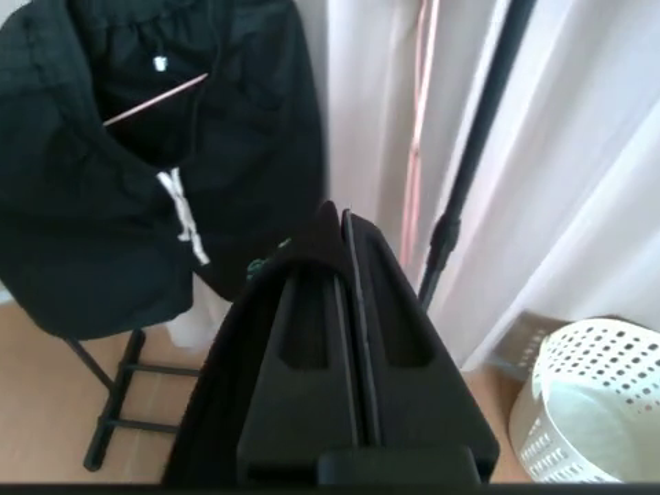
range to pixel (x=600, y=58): 24.6 inches
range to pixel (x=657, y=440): 45.5 inches
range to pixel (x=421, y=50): 25.6 inches
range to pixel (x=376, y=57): 25.8 inches
